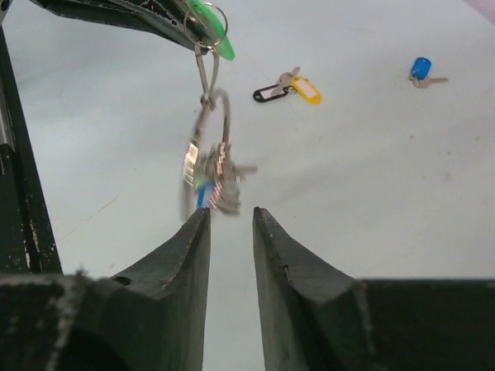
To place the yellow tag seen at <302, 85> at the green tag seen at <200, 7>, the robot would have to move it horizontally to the left in the image.
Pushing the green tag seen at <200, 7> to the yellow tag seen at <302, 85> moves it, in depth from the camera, farther
